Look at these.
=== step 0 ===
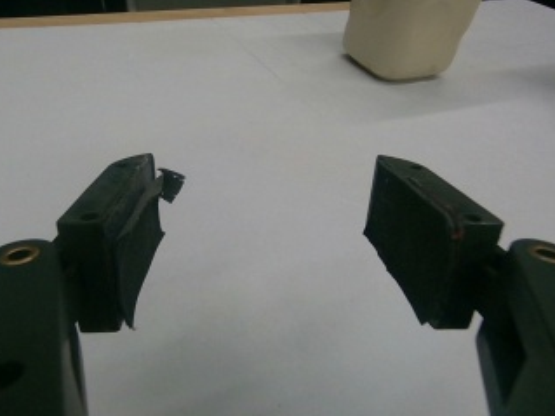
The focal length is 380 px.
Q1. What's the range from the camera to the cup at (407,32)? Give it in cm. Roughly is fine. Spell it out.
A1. thirty centimetres

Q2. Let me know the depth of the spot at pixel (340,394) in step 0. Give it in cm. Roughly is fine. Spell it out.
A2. fourteen centimetres

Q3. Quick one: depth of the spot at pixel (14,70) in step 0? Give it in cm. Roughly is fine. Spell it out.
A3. twenty-seven centimetres

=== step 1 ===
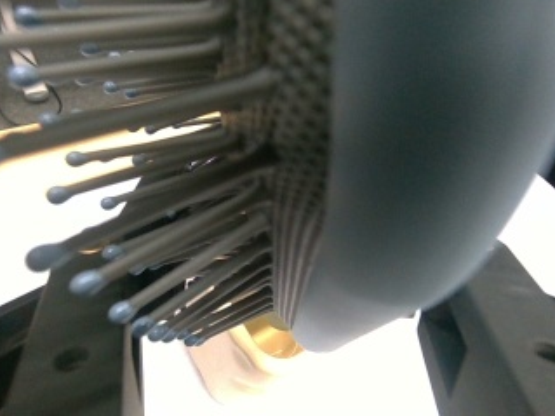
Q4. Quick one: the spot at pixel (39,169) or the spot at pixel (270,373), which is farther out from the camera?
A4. the spot at pixel (39,169)

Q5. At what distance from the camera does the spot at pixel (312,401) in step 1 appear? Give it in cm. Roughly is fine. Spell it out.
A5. twenty-five centimetres

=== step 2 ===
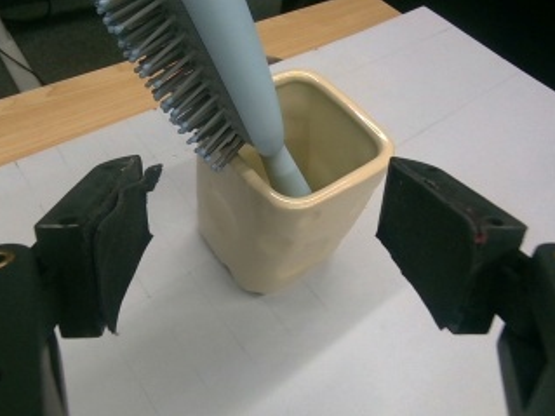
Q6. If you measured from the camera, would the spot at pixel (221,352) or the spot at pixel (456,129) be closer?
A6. the spot at pixel (221,352)

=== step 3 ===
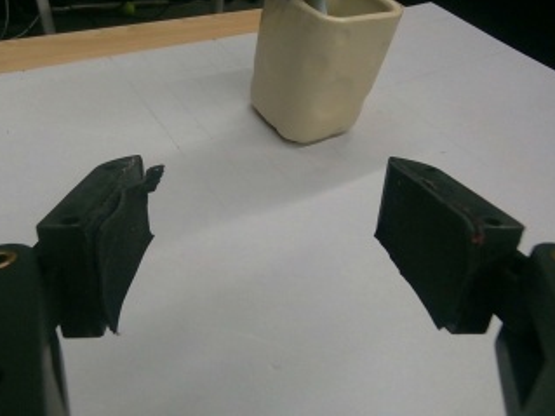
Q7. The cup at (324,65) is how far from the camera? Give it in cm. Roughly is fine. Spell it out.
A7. twenty-six centimetres

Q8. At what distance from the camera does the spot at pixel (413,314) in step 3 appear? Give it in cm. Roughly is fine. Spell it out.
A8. twenty-four centimetres

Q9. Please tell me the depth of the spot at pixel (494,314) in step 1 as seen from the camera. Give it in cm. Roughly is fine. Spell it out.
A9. six centimetres

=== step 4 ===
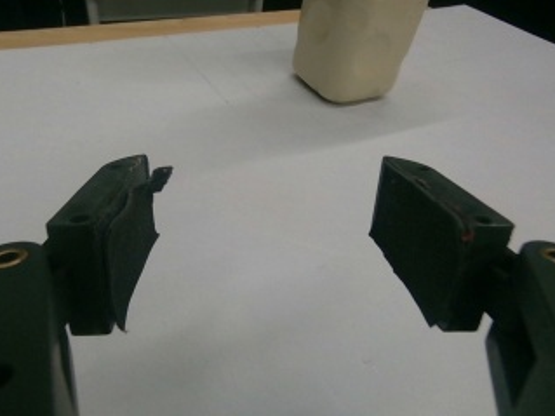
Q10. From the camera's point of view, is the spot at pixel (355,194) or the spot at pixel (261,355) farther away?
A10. the spot at pixel (355,194)

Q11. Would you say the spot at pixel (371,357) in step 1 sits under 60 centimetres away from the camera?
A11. yes

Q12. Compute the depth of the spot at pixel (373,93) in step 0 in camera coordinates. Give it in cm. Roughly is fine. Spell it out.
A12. thirty-two centimetres

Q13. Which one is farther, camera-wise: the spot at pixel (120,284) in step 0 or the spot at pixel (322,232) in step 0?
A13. the spot at pixel (322,232) in step 0

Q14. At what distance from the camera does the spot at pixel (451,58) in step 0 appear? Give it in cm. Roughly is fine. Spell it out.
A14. thirty-four centimetres

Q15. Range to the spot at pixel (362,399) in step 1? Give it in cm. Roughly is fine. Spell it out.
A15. twenty-six centimetres

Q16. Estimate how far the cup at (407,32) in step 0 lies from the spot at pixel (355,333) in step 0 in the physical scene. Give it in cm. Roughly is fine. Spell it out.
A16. twenty-five centimetres

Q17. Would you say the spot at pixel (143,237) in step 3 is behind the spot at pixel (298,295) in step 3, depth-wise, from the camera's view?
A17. no

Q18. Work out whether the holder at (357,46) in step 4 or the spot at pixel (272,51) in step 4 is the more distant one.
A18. the spot at pixel (272,51) in step 4

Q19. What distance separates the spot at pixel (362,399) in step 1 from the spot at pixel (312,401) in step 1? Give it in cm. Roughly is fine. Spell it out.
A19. four centimetres

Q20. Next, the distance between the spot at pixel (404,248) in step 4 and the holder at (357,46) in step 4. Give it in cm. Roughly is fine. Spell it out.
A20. twenty-five centimetres

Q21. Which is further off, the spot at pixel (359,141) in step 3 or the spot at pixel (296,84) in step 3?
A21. the spot at pixel (359,141) in step 3

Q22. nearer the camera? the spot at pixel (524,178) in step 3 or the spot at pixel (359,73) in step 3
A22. the spot at pixel (359,73) in step 3

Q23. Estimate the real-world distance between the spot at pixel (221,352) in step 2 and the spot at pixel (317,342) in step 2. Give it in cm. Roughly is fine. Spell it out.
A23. six centimetres

